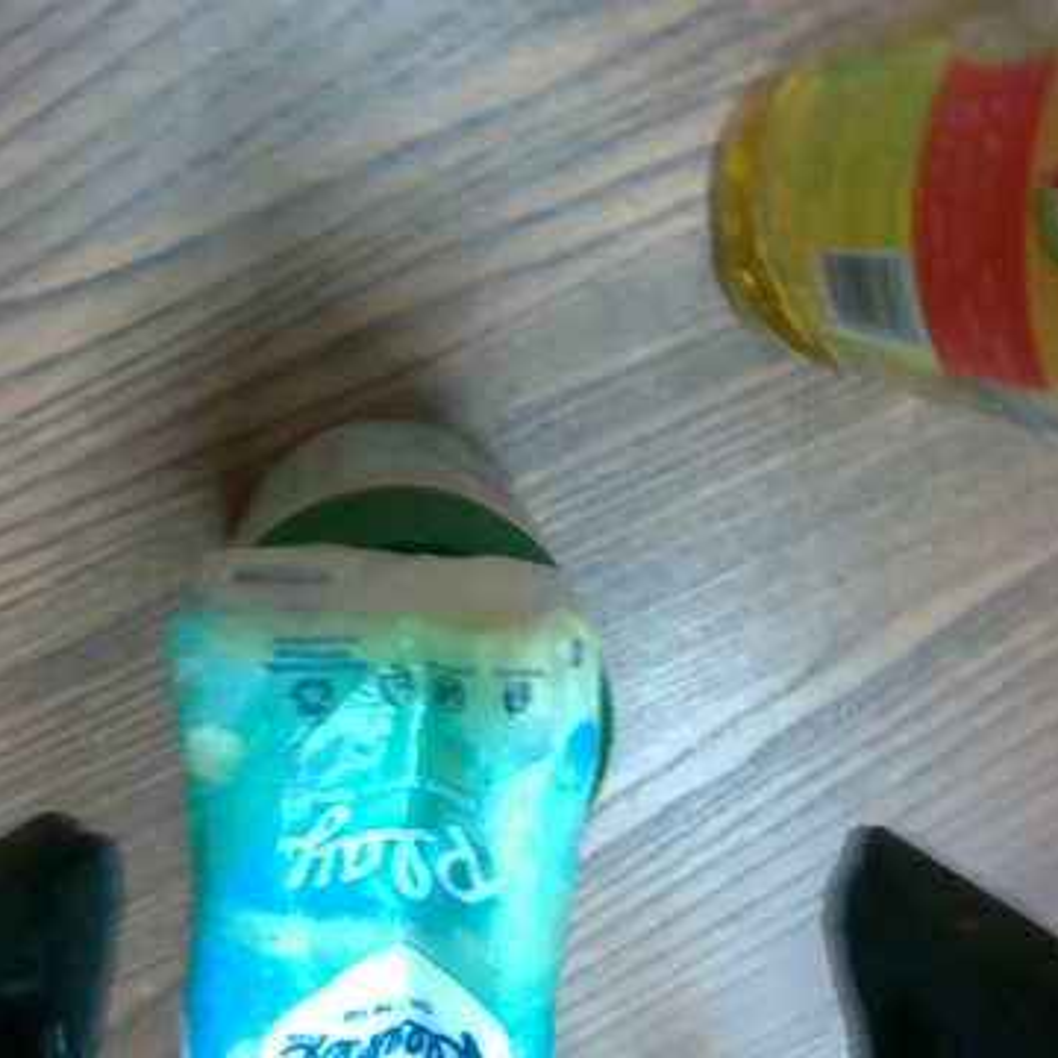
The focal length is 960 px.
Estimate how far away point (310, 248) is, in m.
0.20
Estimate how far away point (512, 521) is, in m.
0.16
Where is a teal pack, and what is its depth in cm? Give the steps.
Position in the image: (386, 674)
Opposite edges: (189, 802), (589, 802)
Span in the image = 589 - 189 = 400 px
Actual span ≈ 5.1 cm
Depth = focal length · actual span / span in the image = 960 · 5.1 / 400 = 12.2 cm
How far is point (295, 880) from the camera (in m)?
0.11
